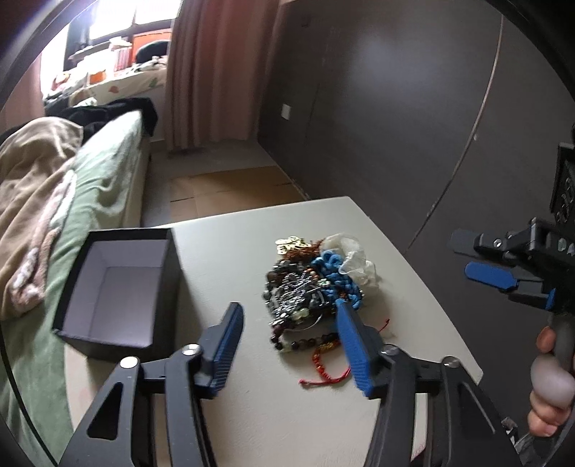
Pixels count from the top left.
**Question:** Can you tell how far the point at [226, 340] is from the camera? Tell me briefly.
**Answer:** 8.4cm, roughly.

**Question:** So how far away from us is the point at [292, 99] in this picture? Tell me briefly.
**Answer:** It's roughly 102.9cm from the lens.

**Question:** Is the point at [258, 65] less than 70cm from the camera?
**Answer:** no

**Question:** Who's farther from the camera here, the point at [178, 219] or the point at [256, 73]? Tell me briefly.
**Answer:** Probably the point at [256, 73].

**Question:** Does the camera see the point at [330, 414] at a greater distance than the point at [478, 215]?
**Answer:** no

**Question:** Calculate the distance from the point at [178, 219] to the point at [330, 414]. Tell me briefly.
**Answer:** Somewhere around 95.9cm.

